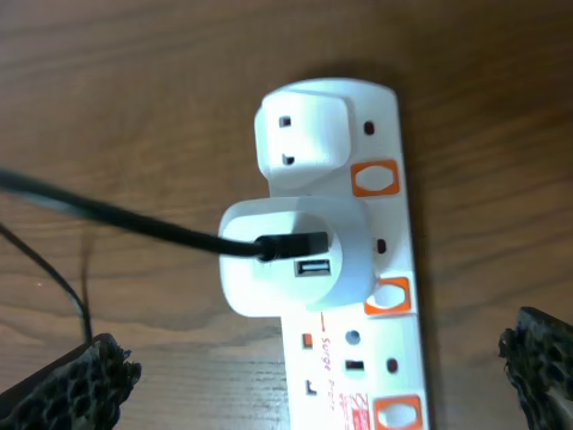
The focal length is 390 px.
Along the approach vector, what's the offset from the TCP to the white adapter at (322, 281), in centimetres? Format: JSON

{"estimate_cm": 5.4}

